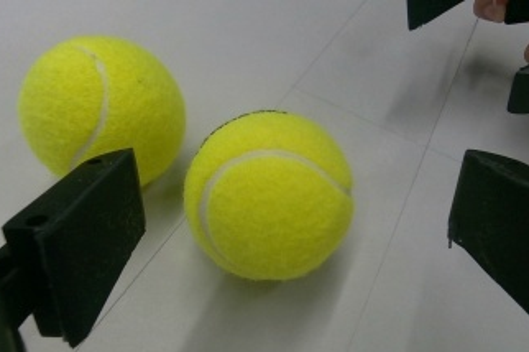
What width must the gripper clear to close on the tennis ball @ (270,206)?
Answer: Around 60mm, I'd say.
